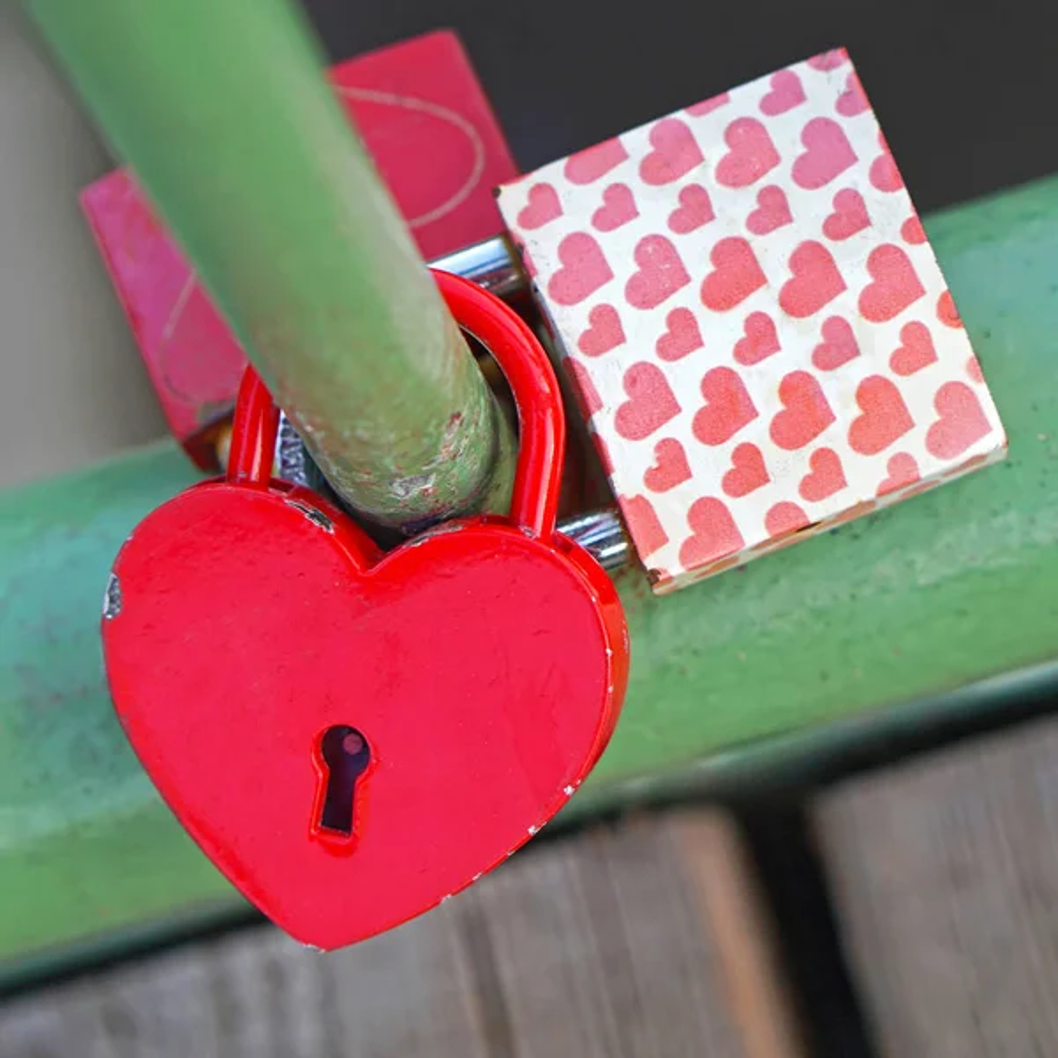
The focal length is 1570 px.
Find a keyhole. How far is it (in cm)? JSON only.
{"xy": [341, 776], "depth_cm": 16.0}
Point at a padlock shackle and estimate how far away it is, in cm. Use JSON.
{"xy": [517, 374], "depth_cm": 16.0}
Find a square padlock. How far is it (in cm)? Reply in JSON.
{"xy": [753, 320], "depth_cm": 17.5}
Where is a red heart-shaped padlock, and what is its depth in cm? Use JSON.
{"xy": [367, 670], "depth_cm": 15.5}
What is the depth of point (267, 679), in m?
0.157
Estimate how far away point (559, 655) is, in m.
0.155
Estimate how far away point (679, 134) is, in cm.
17.8
